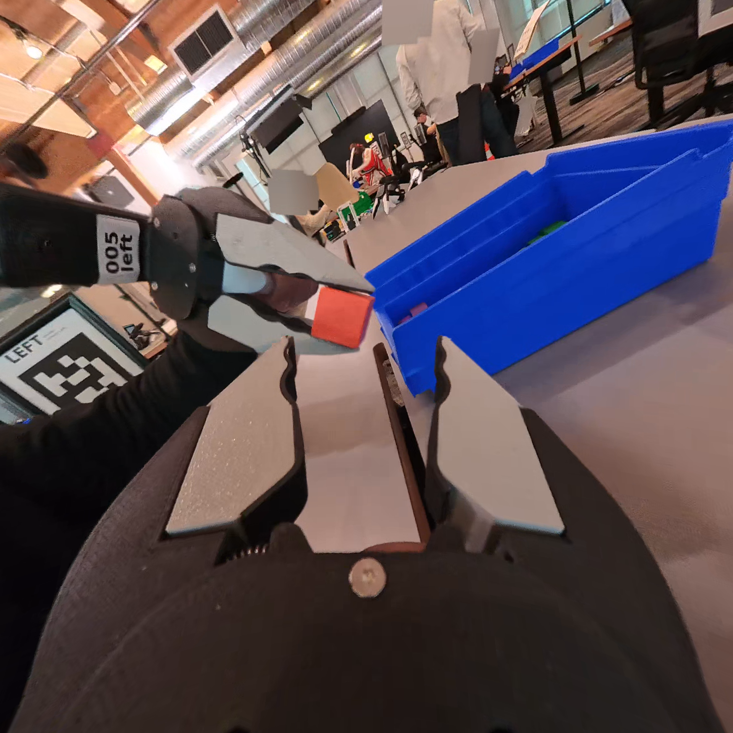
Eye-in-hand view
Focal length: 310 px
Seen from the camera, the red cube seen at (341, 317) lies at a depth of 6.0in.
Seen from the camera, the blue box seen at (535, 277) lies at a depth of 10.1in.
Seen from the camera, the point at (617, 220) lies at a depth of 9.3in.
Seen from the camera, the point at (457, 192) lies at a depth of 38.4in.
